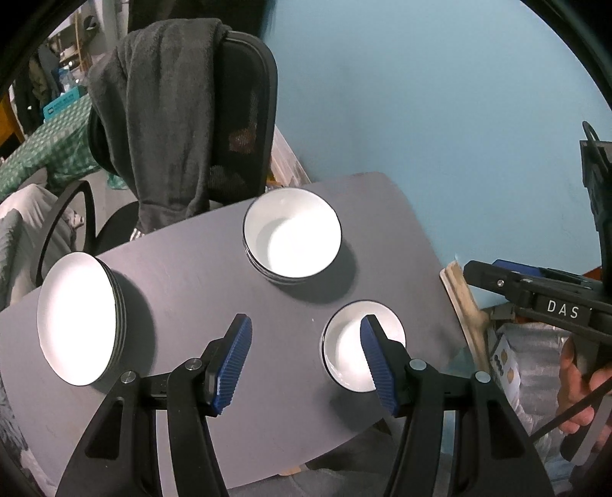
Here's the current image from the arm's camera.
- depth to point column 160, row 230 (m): 0.285
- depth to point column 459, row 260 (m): 0.338
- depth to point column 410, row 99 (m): 0.294
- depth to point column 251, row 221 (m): 0.260
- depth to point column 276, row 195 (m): 0.268
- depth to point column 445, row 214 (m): 0.336
